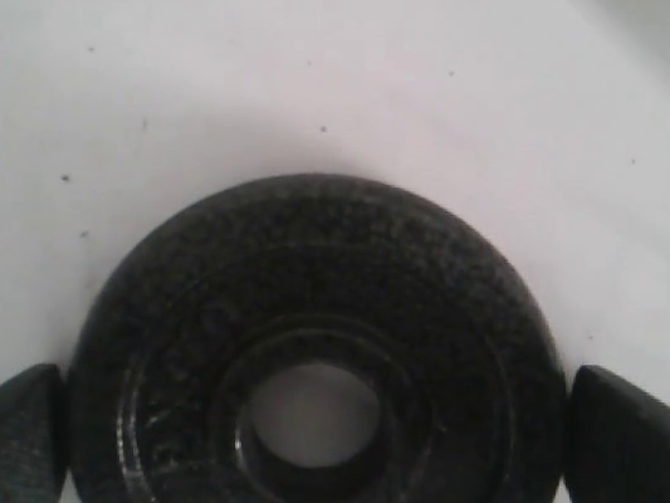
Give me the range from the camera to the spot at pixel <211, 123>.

About 104 millimeters

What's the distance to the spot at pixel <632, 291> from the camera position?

About 113 millimeters

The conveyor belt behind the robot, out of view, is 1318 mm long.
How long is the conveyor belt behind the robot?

The conveyor belt is 1318 mm long.

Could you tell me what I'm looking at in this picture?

A thick, dark, ring-shaped disc sits between two dark gripper fingers above a pale surface dotted with small dark specks.

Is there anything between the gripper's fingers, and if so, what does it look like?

A round black object with a central hole

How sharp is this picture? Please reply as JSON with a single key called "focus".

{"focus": "soft and slightly blurry"}

